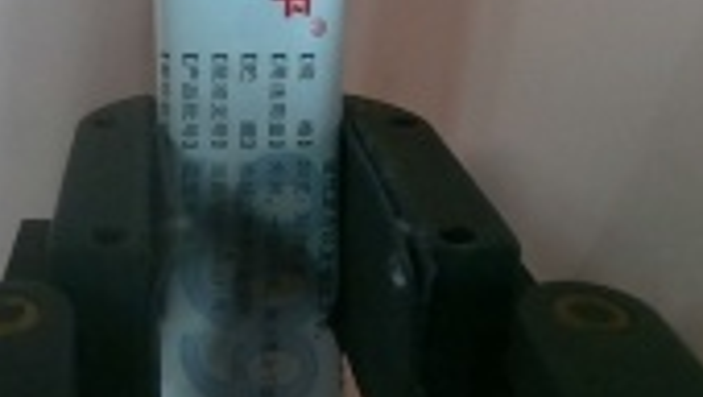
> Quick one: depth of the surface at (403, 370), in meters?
The depth is 0.080 m.
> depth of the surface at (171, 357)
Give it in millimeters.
Estimated at 95 mm.
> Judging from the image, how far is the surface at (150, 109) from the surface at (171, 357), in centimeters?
They're about 2.8 cm apart.
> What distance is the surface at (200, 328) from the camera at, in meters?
It's 0.094 m away.
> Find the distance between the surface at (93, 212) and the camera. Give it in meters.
That's 0.077 m.
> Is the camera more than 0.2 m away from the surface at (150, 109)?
No.
